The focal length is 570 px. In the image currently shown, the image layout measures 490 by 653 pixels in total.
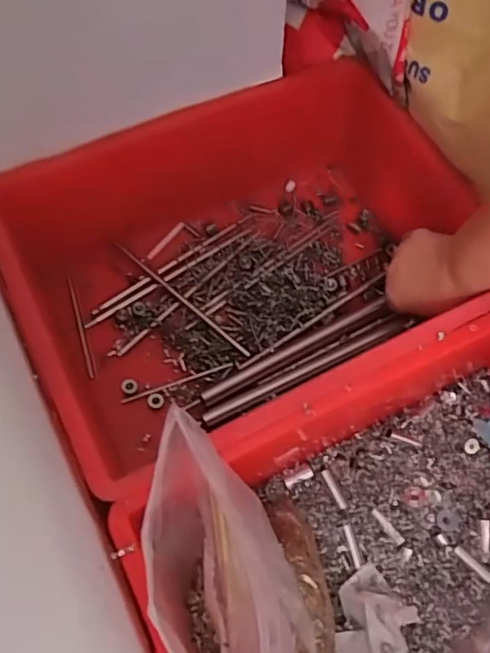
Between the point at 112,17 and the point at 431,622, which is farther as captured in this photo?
the point at 112,17

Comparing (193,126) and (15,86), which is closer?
(193,126)

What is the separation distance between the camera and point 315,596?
1.365 ft

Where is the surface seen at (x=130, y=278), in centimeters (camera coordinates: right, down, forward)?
(-12.1, -5.1, 60.9)

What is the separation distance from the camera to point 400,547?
1.586 feet

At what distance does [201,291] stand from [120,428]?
0.546ft

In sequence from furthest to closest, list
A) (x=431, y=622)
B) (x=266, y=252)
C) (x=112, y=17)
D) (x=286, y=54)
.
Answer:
(x=266, y=252), (x=286, y=54), (x=112, y=17), (x=431, y=622)

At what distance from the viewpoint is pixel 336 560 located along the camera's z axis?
479 millimetres

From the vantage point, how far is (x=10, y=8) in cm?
50.9

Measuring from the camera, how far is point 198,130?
54.7 centimetres

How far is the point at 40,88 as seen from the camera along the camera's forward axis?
620 mm

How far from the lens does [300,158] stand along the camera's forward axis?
0.65 meters

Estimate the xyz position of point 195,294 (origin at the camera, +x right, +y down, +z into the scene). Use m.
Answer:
(-0.053, -0.034, 0.606)

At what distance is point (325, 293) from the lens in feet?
1.98

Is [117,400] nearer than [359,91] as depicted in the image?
Yes

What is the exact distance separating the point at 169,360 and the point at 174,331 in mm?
31

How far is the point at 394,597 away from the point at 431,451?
13.8cm

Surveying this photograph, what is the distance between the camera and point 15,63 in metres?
0.58

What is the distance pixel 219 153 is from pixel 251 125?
0.138 ft

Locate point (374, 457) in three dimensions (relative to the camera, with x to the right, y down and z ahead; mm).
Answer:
(120, 122, 520)

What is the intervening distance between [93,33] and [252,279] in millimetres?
276

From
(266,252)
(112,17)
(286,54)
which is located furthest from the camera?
(266,252)

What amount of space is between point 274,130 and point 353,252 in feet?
0.51
